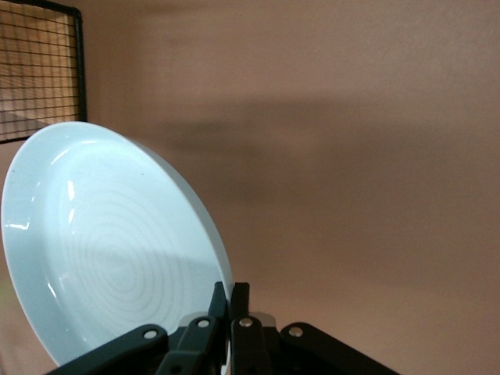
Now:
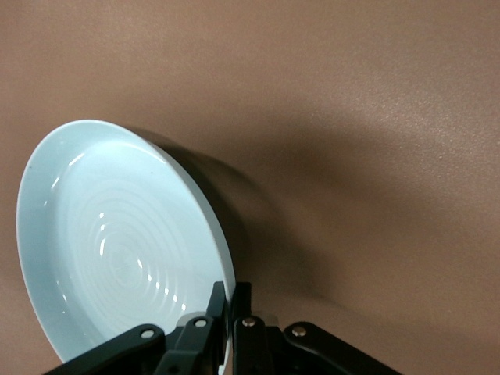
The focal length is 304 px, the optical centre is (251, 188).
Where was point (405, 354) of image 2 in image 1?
out of view
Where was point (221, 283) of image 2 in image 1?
on the gripper
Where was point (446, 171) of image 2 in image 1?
out of view
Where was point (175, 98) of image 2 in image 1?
[354, 97]
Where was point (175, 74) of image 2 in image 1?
[351, 85]
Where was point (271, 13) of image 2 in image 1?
[403, 33]
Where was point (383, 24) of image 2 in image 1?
[474, 14]
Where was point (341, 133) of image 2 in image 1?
[463, 80]
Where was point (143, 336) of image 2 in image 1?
on the gripper
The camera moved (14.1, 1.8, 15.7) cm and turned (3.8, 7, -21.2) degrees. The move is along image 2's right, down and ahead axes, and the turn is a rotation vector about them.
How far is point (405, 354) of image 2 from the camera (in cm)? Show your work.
Same point in image 1: out of view, so can't triangulate
Depth ≈ 16.4 cm
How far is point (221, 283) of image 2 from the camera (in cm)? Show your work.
Same point in image 1: it moves with the camera, so can't triangulate
Depth ≈ 15.6 cm
